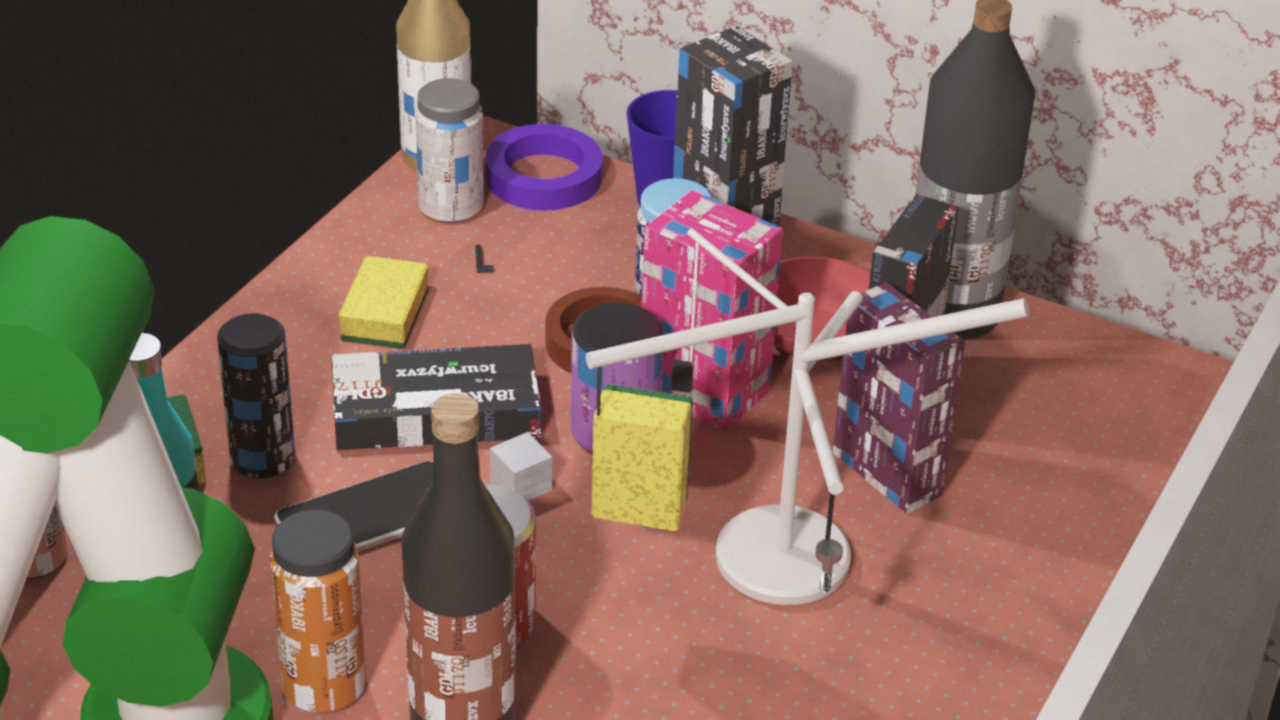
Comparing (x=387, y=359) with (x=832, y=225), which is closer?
(x=387, y=359)

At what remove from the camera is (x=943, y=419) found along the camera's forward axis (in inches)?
72.69

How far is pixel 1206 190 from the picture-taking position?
2.198 metres

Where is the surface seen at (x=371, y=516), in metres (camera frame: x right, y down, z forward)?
(-0.212, 0.123, 1.856)

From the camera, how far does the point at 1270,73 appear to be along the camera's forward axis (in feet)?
6.888

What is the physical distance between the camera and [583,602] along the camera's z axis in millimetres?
1800

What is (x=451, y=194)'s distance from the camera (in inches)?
84.90

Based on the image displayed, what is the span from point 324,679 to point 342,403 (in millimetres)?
313

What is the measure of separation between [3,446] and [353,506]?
0.452 m

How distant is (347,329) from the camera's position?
2031 mm

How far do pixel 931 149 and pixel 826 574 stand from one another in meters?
0.474

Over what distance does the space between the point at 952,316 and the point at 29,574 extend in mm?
726

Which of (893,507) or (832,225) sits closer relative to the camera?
(893,507)

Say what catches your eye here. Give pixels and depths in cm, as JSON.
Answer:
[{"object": "plug", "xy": [682, 378], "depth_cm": 182.7}]

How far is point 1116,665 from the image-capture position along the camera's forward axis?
1348mm

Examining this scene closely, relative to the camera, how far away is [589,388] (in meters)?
1.891

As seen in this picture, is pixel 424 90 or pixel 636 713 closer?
pixel 636 713

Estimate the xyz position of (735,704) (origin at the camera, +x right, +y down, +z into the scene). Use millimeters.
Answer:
(70, 252, 1722)
